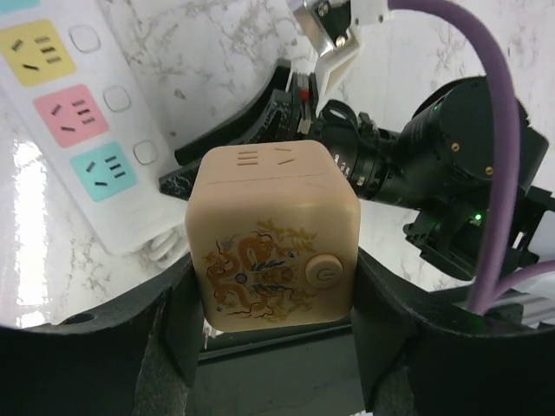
**Which object has the greater depth, the point at <395, 257> or the point at <209, 289>?**
the point at <395, 257>

**Is the point at <519, 32> set back farther from the camera than the point at <349, 77>?**
yes

**How far off is the point at <319, 191> from whoever took this picture?**
10.3 cm

**Please verify whether the lens is less than 14 cm from the point at <162, 343>.**
yes

**If I'm looking through this camera, how far away is the point at <15, 232>?**
24.7 cm

